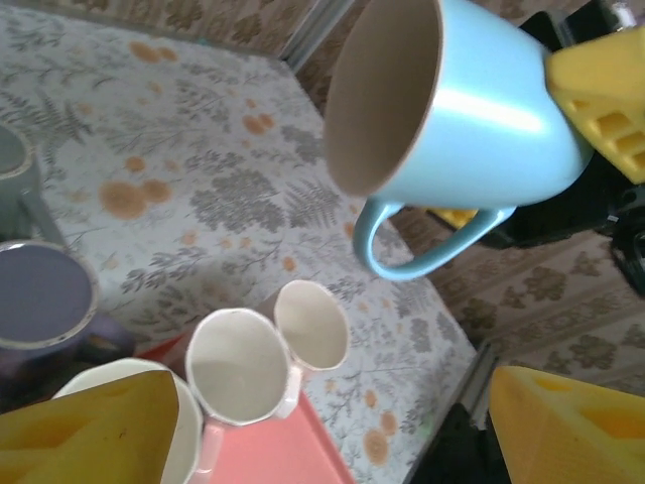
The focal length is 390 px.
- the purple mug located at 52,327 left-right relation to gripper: Left
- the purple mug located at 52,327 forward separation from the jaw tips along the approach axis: 121 mm
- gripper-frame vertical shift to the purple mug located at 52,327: Down by 78 mm
